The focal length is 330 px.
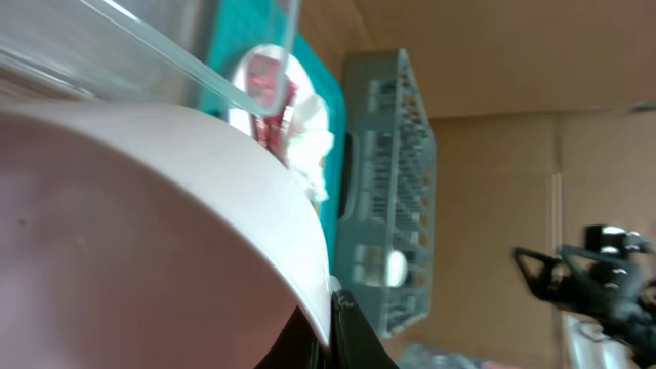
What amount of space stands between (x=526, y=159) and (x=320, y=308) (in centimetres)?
117.1

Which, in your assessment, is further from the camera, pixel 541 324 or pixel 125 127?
pixel 541 324

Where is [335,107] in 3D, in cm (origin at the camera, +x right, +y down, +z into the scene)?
(1.1, -12.8, 54.3)

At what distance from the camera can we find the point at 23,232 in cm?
10.3

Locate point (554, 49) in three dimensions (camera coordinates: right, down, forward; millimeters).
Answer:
(505, -305, 739)

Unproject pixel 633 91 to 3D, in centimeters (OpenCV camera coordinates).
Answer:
(79.6, -24.5, 86.0)

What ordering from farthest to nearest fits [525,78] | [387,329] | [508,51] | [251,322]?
1. [525,78]
2. [508,51]
3. [387,329]
4. [251,322]

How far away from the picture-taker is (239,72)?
1.027 ft

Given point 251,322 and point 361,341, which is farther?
point 251,322

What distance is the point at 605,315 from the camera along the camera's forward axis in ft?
1.285

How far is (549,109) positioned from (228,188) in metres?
1.178

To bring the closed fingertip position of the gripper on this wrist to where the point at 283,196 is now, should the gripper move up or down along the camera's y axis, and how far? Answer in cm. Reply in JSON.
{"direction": "up", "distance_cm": 3.1}

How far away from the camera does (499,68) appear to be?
2.725 feet

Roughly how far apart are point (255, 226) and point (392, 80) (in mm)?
540

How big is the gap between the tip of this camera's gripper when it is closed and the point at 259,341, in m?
0.049

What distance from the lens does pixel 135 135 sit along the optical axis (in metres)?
0.069

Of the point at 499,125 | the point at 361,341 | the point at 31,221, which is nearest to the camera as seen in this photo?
the point at 361,341

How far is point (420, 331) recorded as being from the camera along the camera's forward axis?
1.086 m

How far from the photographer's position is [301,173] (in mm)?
375

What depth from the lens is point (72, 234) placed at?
114 mm

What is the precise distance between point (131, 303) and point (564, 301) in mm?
527

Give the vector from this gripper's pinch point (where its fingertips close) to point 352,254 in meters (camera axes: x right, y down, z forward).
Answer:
(0.037, 0.073, 0.419)

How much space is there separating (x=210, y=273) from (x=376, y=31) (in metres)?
0.732

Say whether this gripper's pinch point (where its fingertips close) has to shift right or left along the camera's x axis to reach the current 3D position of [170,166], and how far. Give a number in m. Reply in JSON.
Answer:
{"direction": "left", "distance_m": 0.031}

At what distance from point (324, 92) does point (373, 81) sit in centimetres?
11.1

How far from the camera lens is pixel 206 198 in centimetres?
6.6

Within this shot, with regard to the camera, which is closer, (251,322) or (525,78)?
(251,322)
